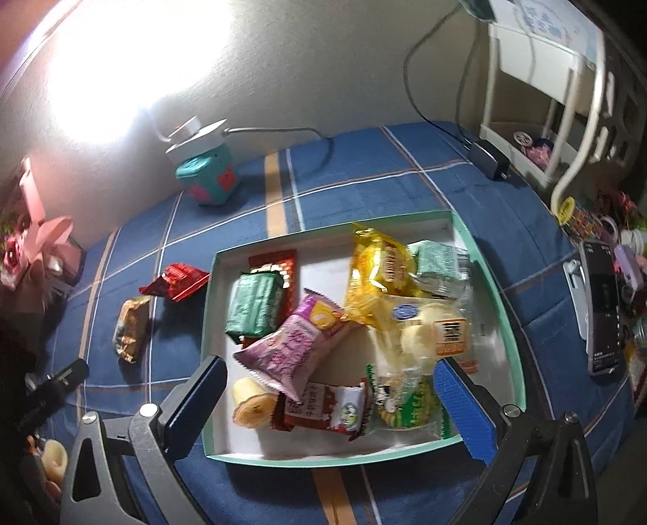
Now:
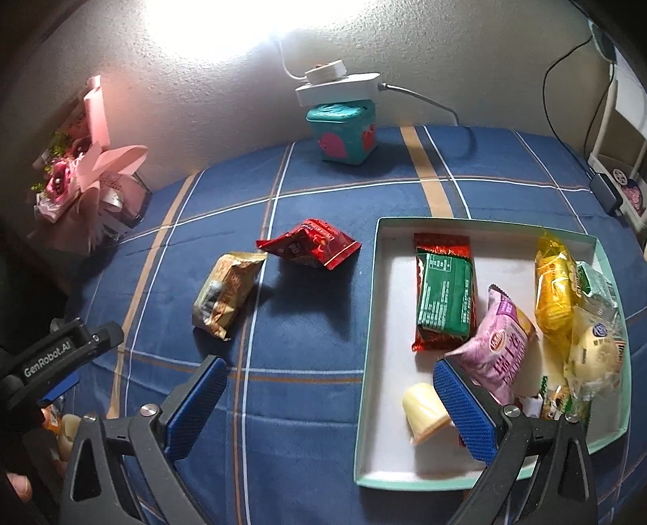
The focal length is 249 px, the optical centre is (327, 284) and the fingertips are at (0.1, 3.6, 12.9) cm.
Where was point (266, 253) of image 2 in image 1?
[149, 295]
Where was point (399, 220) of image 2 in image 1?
[231, 250]
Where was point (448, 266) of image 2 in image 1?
[254, 282]
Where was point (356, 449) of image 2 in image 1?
[203, 433]
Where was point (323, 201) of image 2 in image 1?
[193, 243]
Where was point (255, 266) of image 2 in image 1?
[144, 306]
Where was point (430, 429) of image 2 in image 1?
[238, 414]
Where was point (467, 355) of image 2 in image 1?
[247, 353]
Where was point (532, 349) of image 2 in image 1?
[355, 340]
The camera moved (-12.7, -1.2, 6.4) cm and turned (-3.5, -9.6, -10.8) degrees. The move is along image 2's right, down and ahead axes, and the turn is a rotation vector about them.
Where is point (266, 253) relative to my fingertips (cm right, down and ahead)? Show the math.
Match in image 1: (149, 295)
Lens distortion: too large to triangulate
Estimated depth ≈ 25.2 cm
Right of the camera = (x − centre x) × depth ÷ focal length = (266 − 327) × 25.2 ÷ 249 = -6.2 cm
Down from the camera = (y − centre y) × depth ÷ focal length = (253 − 284) × 25.2 ÷ 249 = -3.1 cm
Offset = (right, down, depth) − fingertips = (-6.2, -3.1, 25.2) − (0.1, 3.6, 12.9) = (-6.3, -6.7, 12.3) cm
Between the fingers? no
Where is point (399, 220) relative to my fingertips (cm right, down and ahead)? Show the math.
Match in image 1: (231, 250)
Lens distortion: too large to triangulate
Estimated depth ≈ 23.1 cm
Right of the camera ≈ 7.0 cm
Down from the camera ≈ -6.3 cm
Offset = (right, down, depth) − fingertips = (7.0, -6.3, 23.1) − (0.1, 3.6, 12.9) = (6.9, -9.9, 10.2) cm
Between the fingers? no
